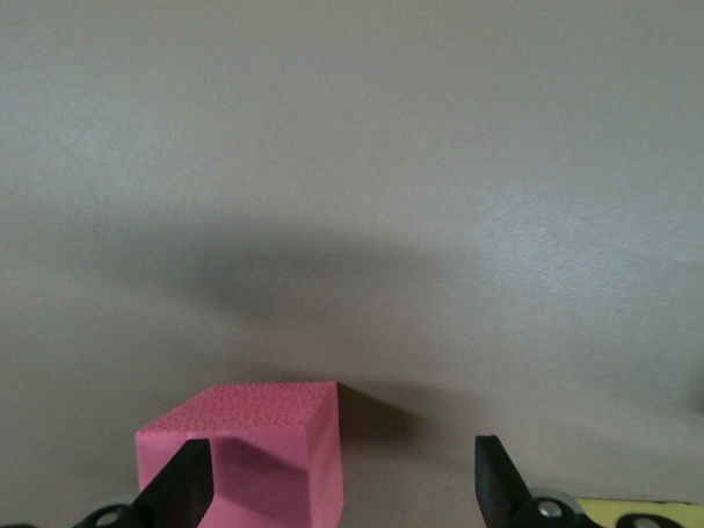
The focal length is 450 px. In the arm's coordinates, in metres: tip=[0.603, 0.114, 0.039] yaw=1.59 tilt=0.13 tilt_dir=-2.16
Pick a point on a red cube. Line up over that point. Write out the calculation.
Red cube: pixel (251, 464)
Going straight down, the gripper lands at: (358, 407)
Error right in the image ≈ -0.028 m
Error up in the image ≈ 0.001 m
Image right, in the arm's axes = (cos(yaw), sin(yaw)) = (cos(1.59), sin(1.59)) = (-0.019, 1.000)
Image up, in the arm's axes = (-sin(yaw), cos(yaw)) = (-1.000, -0.019)
Move = error right × image right + error up × image up = -0.028 × (-0.019, 1.000) + 0.001 × (-1.000, -0.019) = (0.000, -0.028) m
New position = tip + move = (0.603, 0.114) + (0.000, -0.028) = (0.603, 0.086) m
Length of the move = √(0.000² + (-0.028)²) = 0.028 m
Lined up already (within 0.02 m)? 0.028 ≥ 0.02, so no
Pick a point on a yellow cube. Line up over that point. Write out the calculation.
Yellow cube: pixel (702, 526)
Going straight down, the gripper lands at: (358, 407)
Error right in the image ≈ 0.141 m
Error up in the image ≈ -0.043 m
Image right, in the arm's axes = (cos(yaw), sin(yaw)) = (cos(1.59), sin(1.59)) = (-0.019, 1.000)
Image up, in the arm's axes = (-sin(yaw), cos(yaw)) = (-1.000, -0.019)
Move = error right × image right + error up × image up = 0.141 × (-0.019, 1.000) + (-0.043) × (-1.000, -0.019) = (0.040, 0.142) m
New position = tip + move = (0.603, 0.114) + (0.040, 0.142) = (0.643, 0.256) m
Length of the move = √(0.040² + 0.142²) = 0.148 m
Lined up already (within 0.02 m)? 0.148 ≥ 0.02, so no
